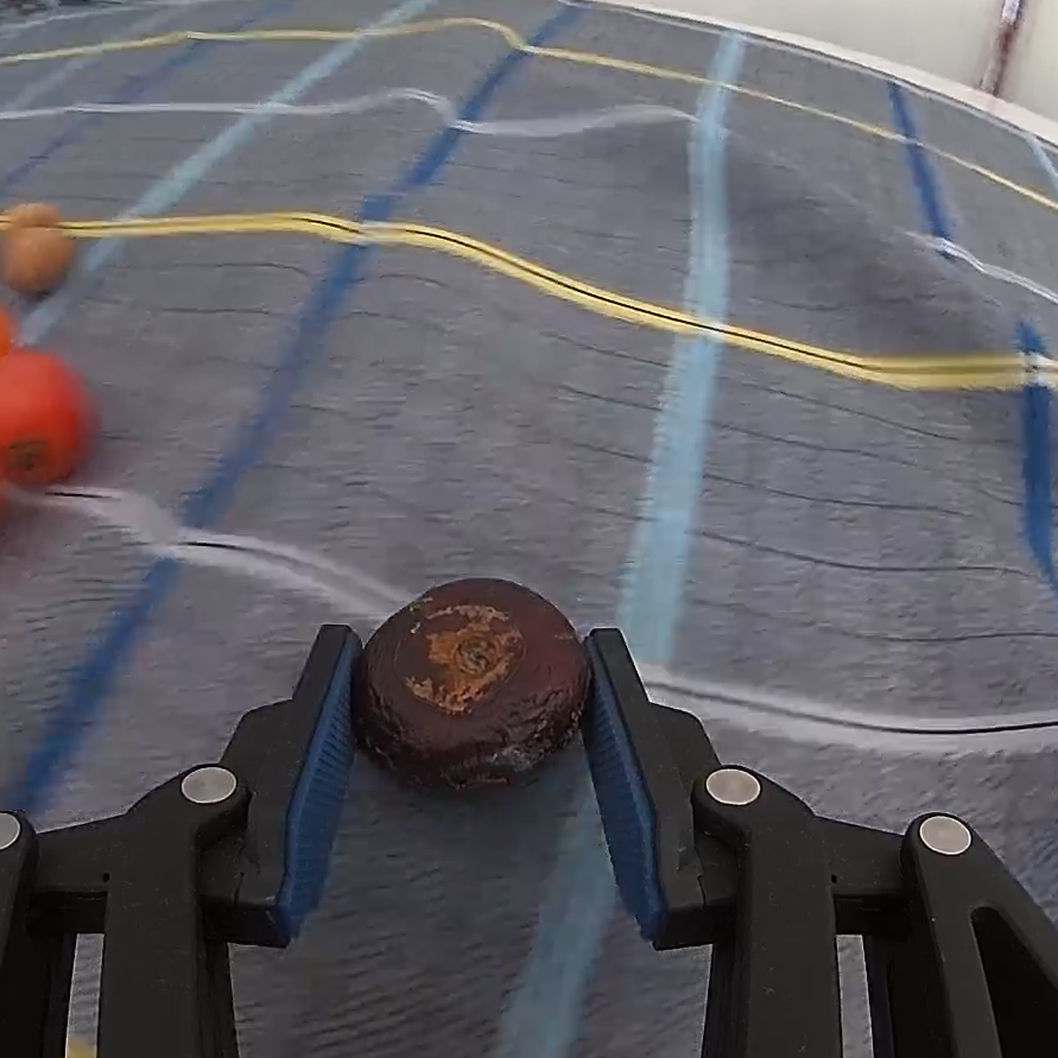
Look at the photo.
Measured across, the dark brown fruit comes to 0.035 m.
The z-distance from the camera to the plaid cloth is 0.175 m.
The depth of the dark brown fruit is 0.104 m.
